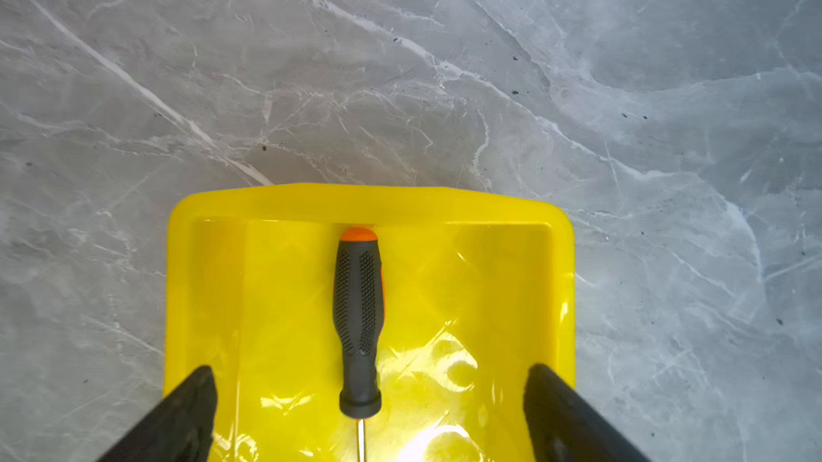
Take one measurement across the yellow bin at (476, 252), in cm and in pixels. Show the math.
Actual size ≈ 17.5 cm
Opposite edges: (166, 344), (574, 344)
Size in the image = 574 − 166 = 408 px
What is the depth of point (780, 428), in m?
0.224
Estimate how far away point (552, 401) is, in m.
0.083
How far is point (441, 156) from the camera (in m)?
0.233
